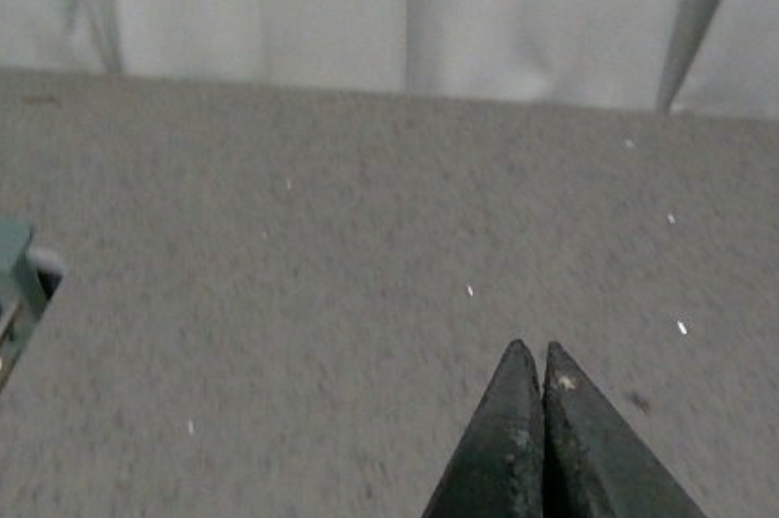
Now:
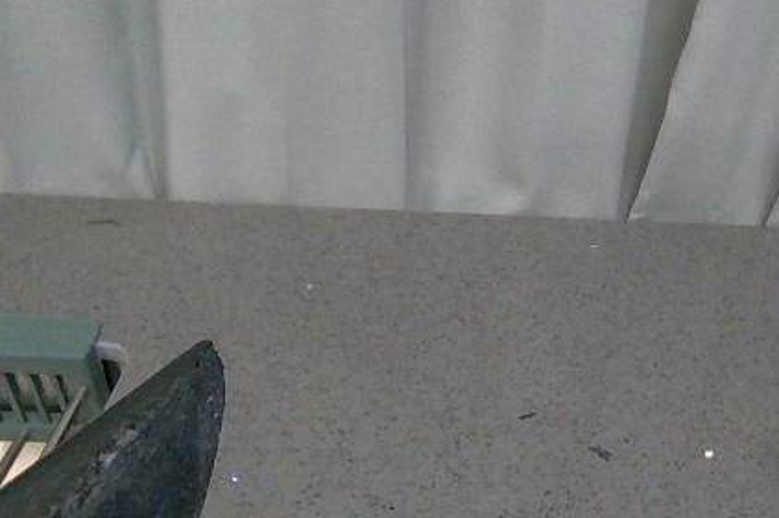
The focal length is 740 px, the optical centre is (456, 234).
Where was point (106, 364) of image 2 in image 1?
[42, 276]
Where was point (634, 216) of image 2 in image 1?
[676, 108]
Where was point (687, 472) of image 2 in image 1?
[742, 428]
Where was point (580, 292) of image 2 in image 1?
[612, 198]
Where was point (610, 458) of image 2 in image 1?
[647, 407]
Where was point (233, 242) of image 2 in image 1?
[198, 128]
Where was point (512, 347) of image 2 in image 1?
[531, 265]
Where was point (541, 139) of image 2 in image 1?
[572, 10]
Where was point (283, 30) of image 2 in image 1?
out of view
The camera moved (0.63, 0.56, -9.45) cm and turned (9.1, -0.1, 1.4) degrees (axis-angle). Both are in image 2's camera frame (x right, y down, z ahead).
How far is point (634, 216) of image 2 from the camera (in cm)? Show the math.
Match in image 1: (676, 108)
Lens distortion: small
Corrected for the turn = (676, 108) rotated by (-9.1, 0.1, -1.4) degrees = (672, 221)
Shift in x = 672 - 634 = 38 px
Pixels from centre = 672 - 456 = 216 px
Depth = (focal length * move right - pixels from centre * move ahead) / shift = (740 * 0.63 - 216 * (-9.45)) / 38 = (466.2 - (-2041.2)) / 38 = 2507.4 / 38 = 66.0 cm
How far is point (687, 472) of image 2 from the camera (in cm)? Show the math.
Match in image 1: (742, 428)
Lens distortion: small
Corrected for the turn = (742, 428) rotated by (-9.1, 0.1, -1.4) degrees = (766, 553)
Shift in y = 553 - 472 = 81 px
Pixels from centre = 553 - 234 = 319 px
Depth = (focal length * move down - pixels from centre * move ahead) / shift = (740 * 0.56 - 319 * (-9.45)) / 81 = (414.4 - (-3014.55)) / 81 = 3428.95 / 81 = 42.3 cm
